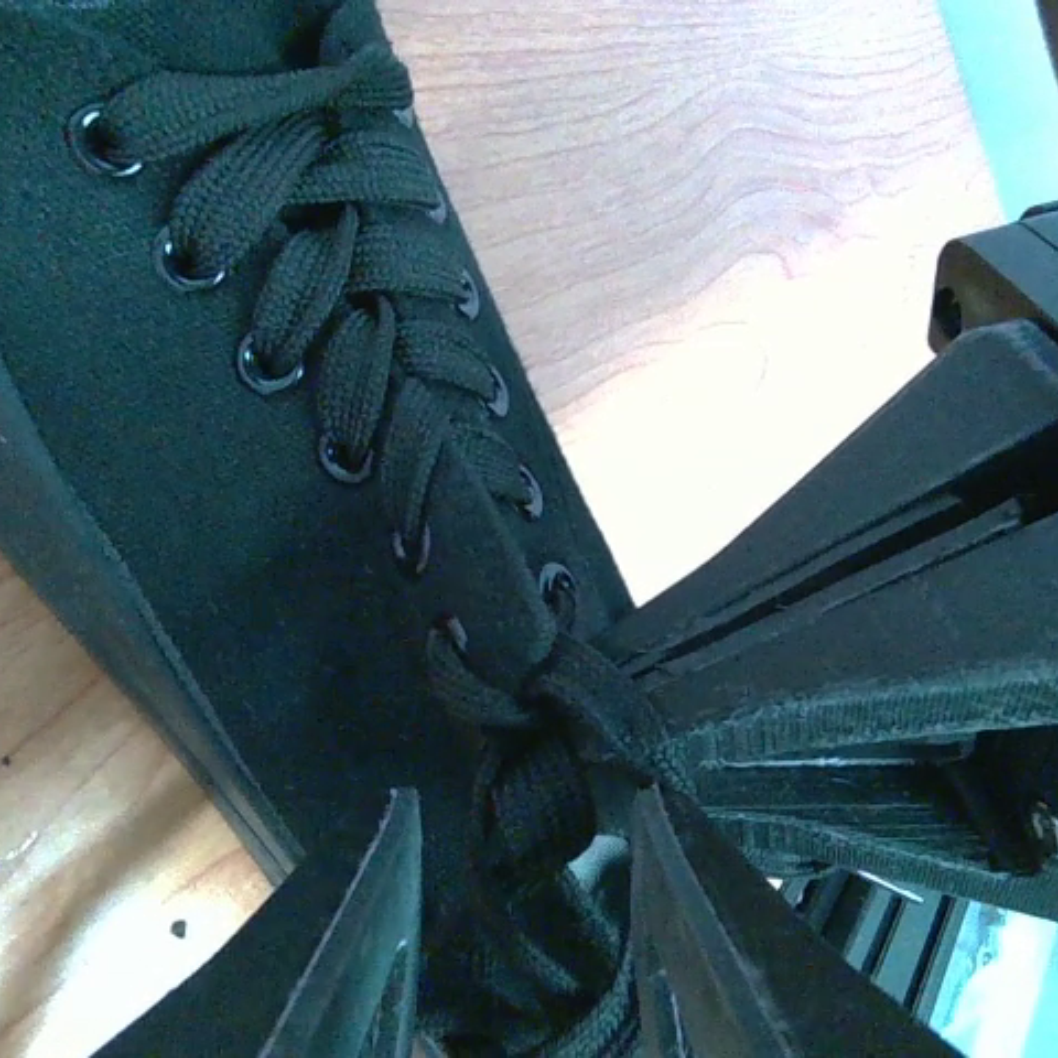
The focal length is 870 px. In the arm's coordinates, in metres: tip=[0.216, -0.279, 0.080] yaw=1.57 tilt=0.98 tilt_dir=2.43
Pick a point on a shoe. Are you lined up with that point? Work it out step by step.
Shoe: at (170, 303)
Spot straight below the gripper: (529, 844)
Gap right in the picture ≈ -0.033 m
Gap up in the picture ≈ 0.067 m
Picture right, in the arm's axes = (cos(yaw), sin(yaw)) = (cos(1.57), sin(1.57)) = (0.001, 1.000)
Picture up, in the arm's axes = (-sin(yaw), cos(yaw)) = (-1.000, 0.001)
Move = gap right × picture right + gap up × picture up = -0.033 × (0.001, 1.000) + 0.067 × (-1.000, 0.001) = (-0.067, -0.033) m
Target = tip + move = (0.216, -0.279) + (-0.067, -0.033) = (0.149, -0.312) m
Distance to move = √((-0.067)² + (-0.033)²) = 0.075 m
Lined up (within 0.02 m)? 0.075 ≥ 0.02, so no
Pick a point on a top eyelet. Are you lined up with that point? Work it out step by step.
Top eyelet: at (87, 148)
Spot straight below the gripper: (529, 844)
Gap right in the picture ≈ -0.046 m
Gap up in the picture ≈ 0.083 m
Picture right, in the arm's axes = (cos(yaw), sin(yaw)) = (cos(1.57), sin(1.57)) = (0.001, 1.000)
Picture up, in the arm's axes = (-sin(yaw), cos(yaw)) = (-1.000, 0.001)
Move = gap right × picture right + gap up × picture up = -0.046 × (0.001, 1.000) + 0.083 × (-1.000, 0.001) = (-0.083, -0.046) m
Target = tip + move = (0.216, -0.279) + (-0.083, -0.046) = (0.133, -0.325) m
Distance to move = √((-0.083)² + (-0.046)²) = 0.095 m
Lined up (within 0.02 m)? 0.095 ≥ 0.02, so no
